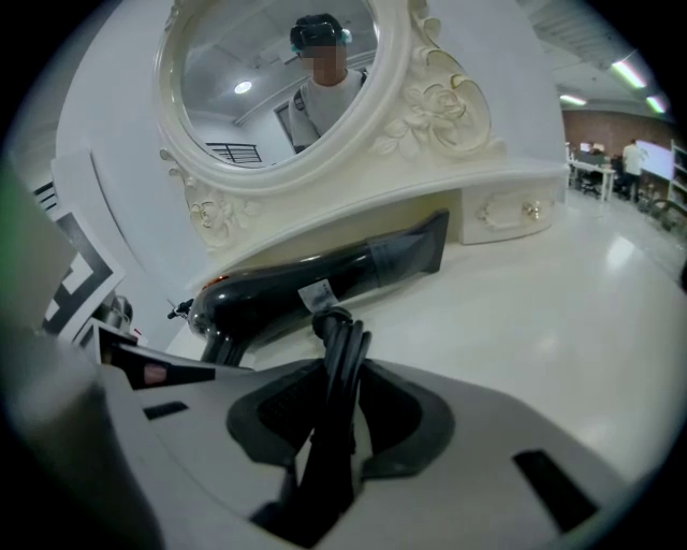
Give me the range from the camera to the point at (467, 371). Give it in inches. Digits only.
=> 3.4
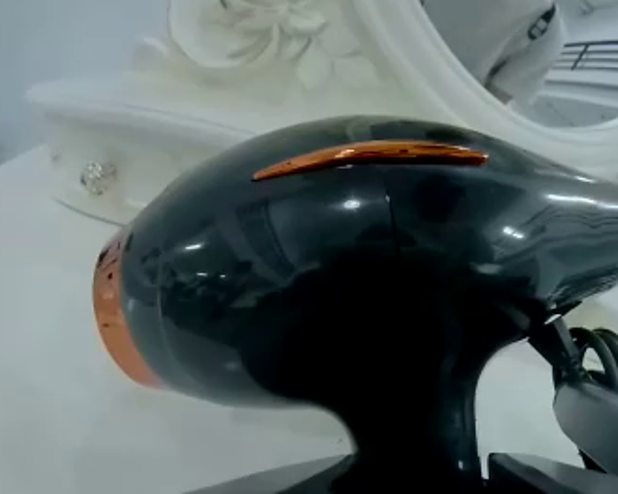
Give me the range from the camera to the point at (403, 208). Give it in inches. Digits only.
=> 2.9
